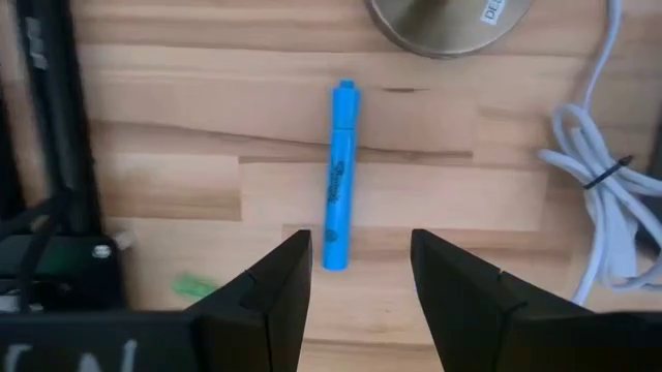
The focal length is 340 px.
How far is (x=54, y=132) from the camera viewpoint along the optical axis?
0.21 m

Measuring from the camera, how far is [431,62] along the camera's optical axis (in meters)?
0.21

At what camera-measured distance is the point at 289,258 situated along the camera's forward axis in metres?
0.08

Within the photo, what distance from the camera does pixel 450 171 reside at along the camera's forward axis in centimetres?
22.1

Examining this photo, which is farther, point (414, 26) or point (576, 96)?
point (576, 96)

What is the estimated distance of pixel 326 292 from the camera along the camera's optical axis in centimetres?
24.7

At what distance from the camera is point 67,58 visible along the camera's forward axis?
204 mm

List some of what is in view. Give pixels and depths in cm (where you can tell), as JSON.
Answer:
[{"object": "blue marker", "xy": [339, 177], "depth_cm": 20.8}, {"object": "white coiled cable", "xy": [594, 181]}]

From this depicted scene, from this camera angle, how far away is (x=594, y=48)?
201 millimetres

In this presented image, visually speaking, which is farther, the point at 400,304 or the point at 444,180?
the point at 400,304

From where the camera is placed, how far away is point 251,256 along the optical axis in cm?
24.2

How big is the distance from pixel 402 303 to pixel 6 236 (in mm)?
269

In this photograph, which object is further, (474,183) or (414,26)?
(474,183)

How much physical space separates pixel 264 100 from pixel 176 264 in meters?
0.14

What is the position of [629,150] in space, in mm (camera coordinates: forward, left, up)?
(214, -191, 25)

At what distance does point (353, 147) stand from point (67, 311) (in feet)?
0.71

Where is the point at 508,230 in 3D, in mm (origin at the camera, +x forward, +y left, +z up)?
(229, -120, -29)

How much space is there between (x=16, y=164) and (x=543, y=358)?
0.990 feet
